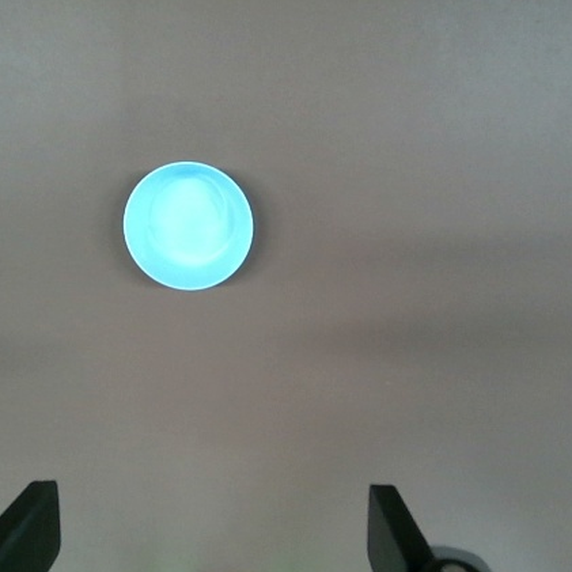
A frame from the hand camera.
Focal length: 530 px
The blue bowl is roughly 0.12 metres across.
